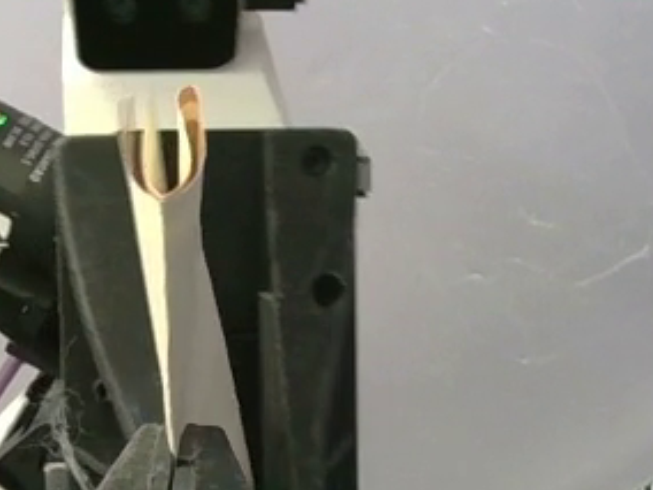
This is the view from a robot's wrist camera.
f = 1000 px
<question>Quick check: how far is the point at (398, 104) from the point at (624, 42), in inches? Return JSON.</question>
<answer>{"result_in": 6.0}</answer>
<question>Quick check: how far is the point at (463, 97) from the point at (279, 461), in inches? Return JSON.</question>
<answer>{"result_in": 20.8}</answer>
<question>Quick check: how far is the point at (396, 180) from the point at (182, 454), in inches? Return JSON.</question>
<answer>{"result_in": 23.8}</answer>
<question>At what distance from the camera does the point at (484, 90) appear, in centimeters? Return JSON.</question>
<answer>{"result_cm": 69.9}</answer>
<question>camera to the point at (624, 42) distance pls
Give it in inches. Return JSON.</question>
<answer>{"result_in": 27.2}</answer>
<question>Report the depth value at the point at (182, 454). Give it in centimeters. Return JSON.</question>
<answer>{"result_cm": 12.4}</answer>
